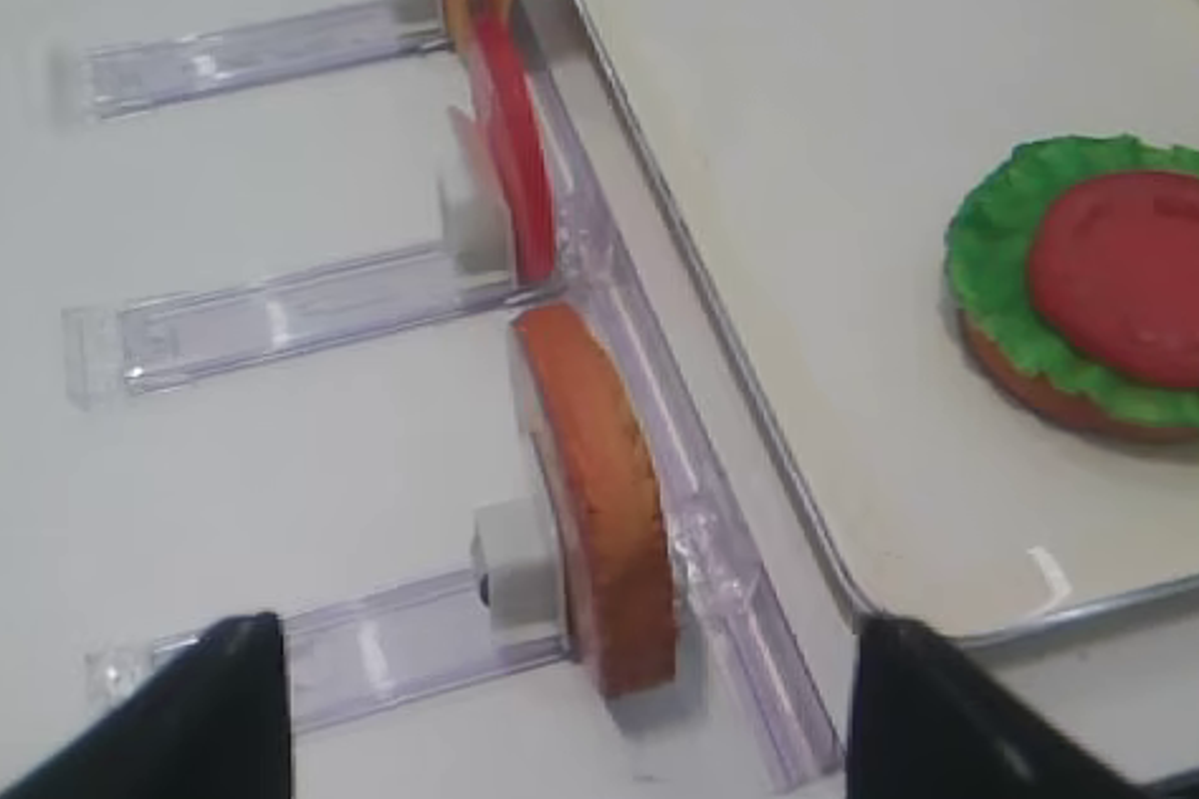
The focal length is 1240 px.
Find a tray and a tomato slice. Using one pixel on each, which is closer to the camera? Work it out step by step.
Tray: at (838, 16), depth ≈ 48.9 cm
Tomato slice: at (504, 115), depth ≈ 35.5 cm
Comparison: 35.5 < 48.9
Closer: tomato slice
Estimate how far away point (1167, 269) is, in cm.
37.1
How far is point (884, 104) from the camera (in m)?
0.460
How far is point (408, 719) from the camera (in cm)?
32.8
